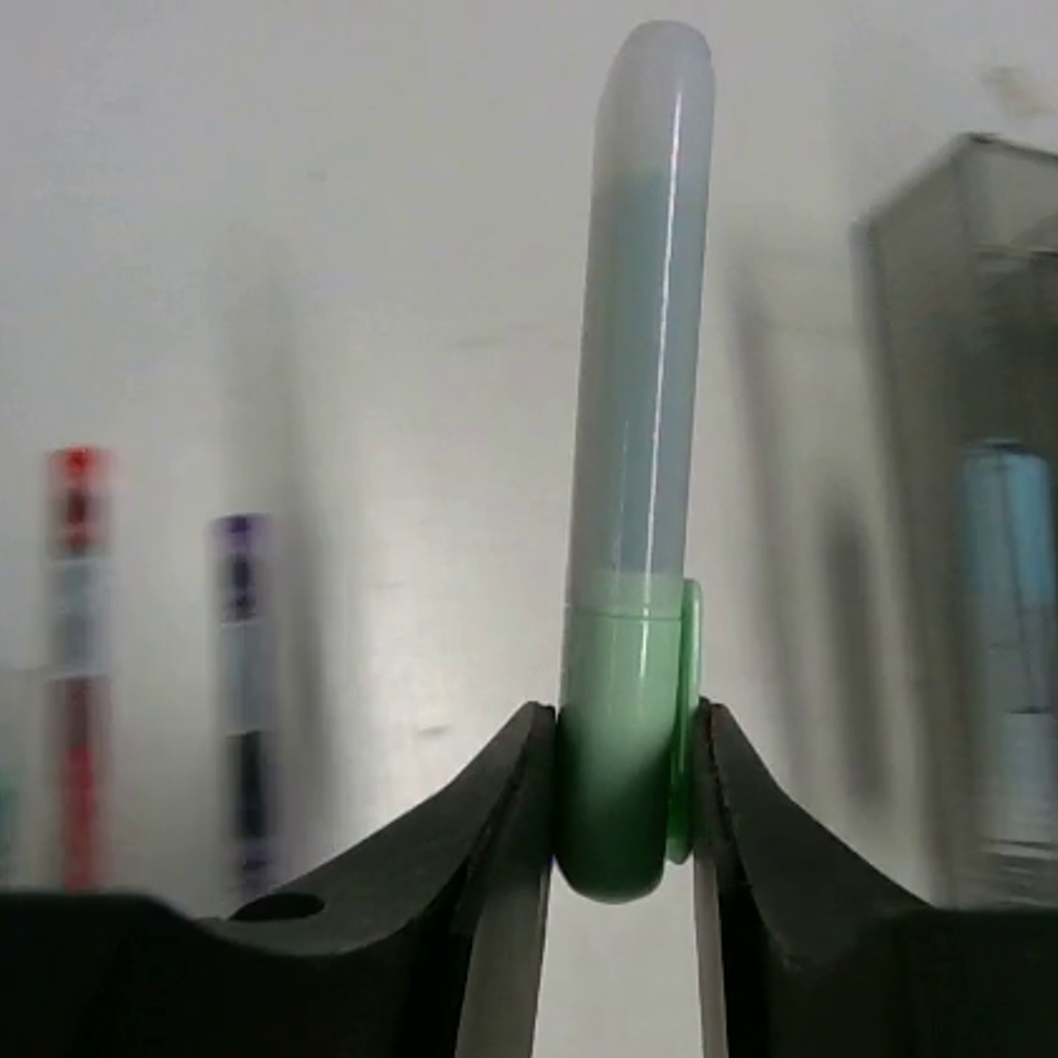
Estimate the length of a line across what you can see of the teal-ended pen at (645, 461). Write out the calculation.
True size: about 1.5 cm
Opposite edges: (576, 457), (689, 464)
Size in the image = sqrt((689 - 576)^2 + (464 - 457)^2) = 113 px
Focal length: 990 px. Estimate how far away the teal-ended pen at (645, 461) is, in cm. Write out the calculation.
Depth = focal length * true size / size in the image = 990 * 1.5 / 113 = 13.1 cm
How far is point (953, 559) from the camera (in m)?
0.291
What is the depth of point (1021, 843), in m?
0.269
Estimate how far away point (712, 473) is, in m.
0.329
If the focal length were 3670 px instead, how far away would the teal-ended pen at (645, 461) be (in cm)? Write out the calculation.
Depth = focal length * true size / size in the image = 3670 * 1.5 / 113 = 48.7 cm
